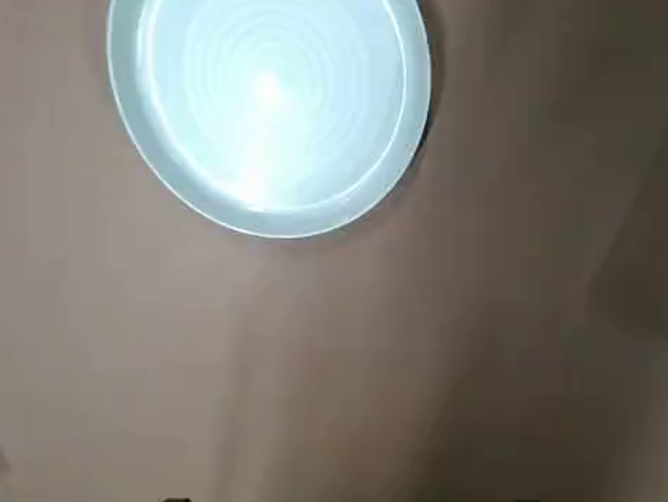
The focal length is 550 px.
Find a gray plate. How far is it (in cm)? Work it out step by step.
Location: (270, 100)
Opposite edges: (119, 112), (429, 112)
Size in pixels = 429 - 119 = 310 px
Real size ≈ 18.3 cm
Distance from the camera = focal length * real size / size in pixels = 550 * 18.3 / 310 = 32.5 cm
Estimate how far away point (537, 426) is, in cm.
44.7
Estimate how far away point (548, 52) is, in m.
0.314
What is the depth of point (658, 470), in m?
0.466
